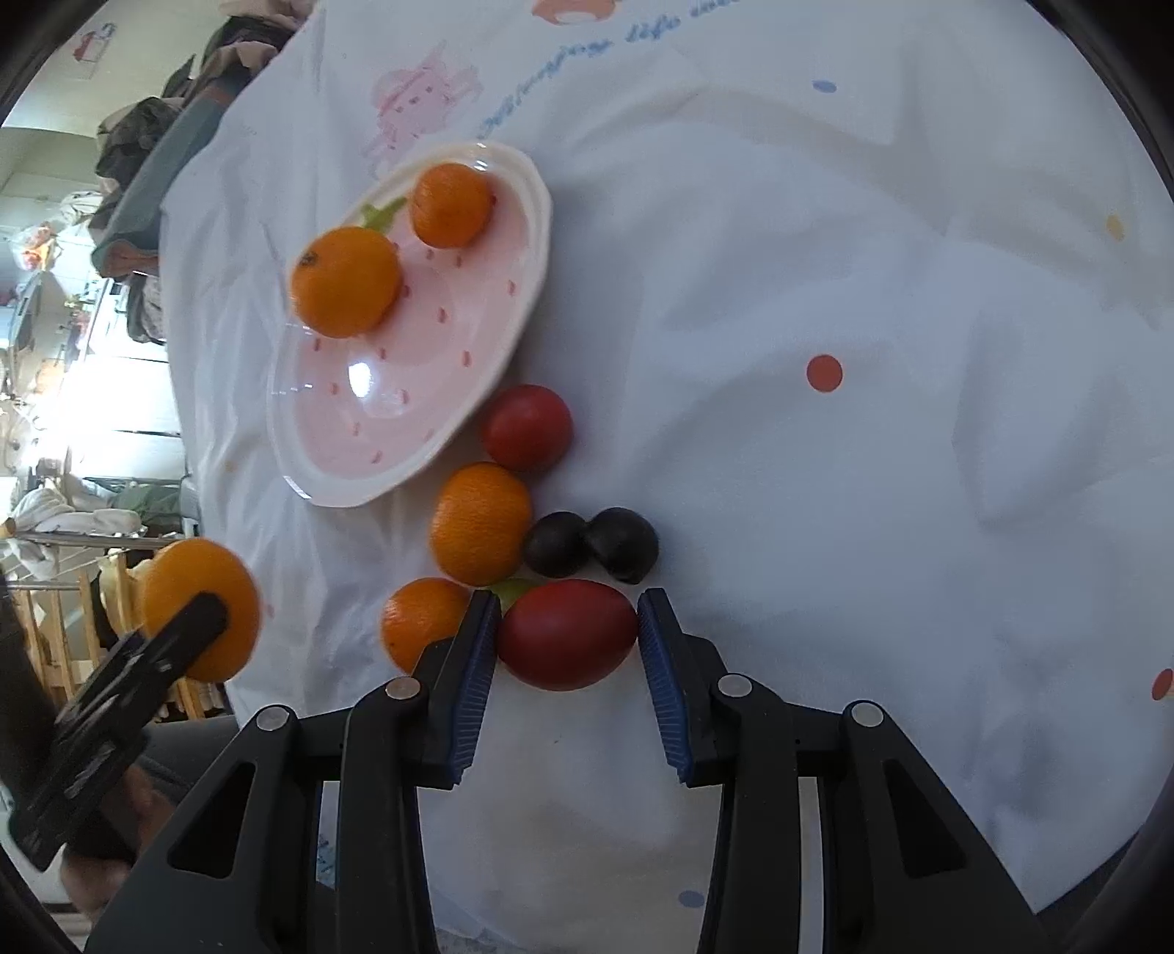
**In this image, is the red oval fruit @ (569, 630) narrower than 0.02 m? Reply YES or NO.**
NO

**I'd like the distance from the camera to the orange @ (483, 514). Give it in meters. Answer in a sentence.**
It's roughly 0.148 m from the lens.

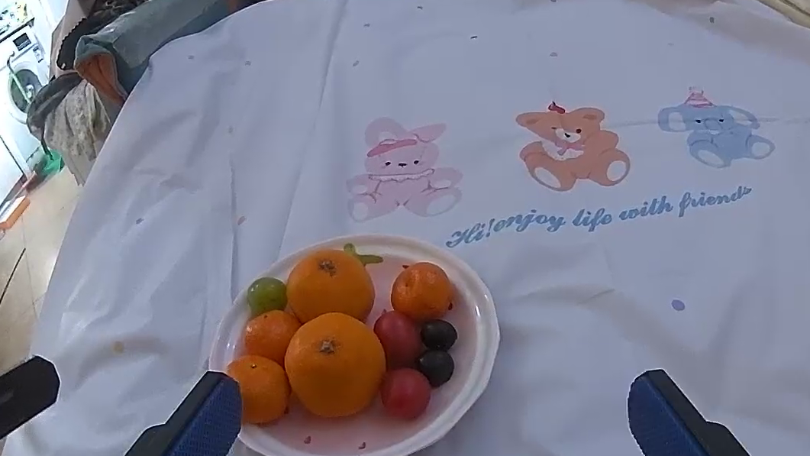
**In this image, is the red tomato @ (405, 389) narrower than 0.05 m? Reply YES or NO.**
YES

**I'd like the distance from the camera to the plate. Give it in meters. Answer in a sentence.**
It's roughly 0.263 m from the lens.

